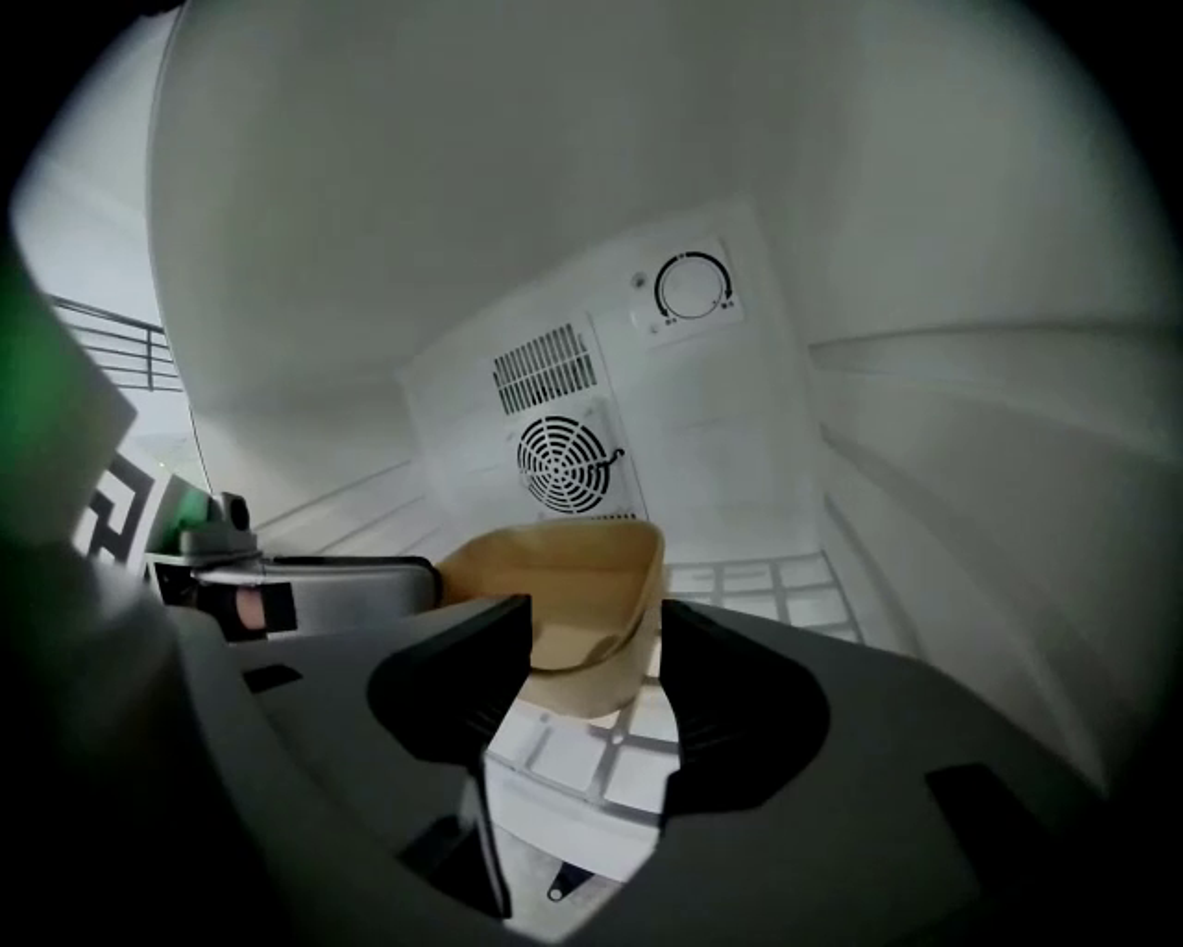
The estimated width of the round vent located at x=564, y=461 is eight centimetres.
